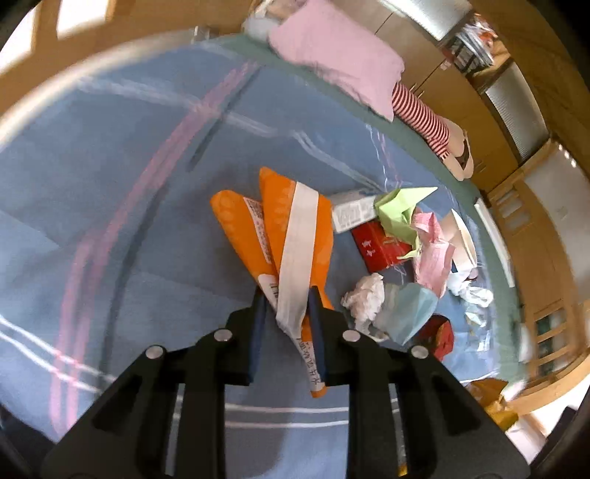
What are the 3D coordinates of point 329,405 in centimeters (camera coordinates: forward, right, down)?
(14.4, 3.5, 13.6)

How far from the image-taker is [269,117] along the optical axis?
0.965ft

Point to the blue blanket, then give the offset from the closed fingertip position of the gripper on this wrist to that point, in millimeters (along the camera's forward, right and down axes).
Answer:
(110, 220), offset (3, -132, -47)

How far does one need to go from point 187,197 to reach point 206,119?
124mm

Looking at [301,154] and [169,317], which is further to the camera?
[301,154]

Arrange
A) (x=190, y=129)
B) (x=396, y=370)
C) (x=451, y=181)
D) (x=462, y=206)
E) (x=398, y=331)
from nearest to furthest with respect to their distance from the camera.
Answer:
(x=396, y=370), (x=398, y=331), (x=190, y=129), (x=462, y=206), (x=451, y=181)

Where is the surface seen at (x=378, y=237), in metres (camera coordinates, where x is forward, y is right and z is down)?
(0.233, 0.101, 0.000)

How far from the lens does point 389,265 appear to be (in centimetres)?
22.1

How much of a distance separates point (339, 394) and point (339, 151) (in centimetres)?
32.6

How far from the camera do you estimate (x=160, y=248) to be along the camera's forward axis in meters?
0.147

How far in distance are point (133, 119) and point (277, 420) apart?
318 millimetres

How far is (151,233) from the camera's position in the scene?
14.8cm

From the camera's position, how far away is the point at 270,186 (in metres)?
0.156

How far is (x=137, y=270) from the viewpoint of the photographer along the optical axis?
0.431ft

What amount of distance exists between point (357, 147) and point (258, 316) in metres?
0.376

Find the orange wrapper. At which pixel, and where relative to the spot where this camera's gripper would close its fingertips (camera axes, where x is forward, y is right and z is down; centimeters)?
(280, 227), offset (0.6, -0.3, -4.0)

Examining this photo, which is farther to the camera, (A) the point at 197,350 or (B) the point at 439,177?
(B) the point at 439,177

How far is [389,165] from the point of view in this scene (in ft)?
1.362

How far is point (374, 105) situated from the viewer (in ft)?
1.949
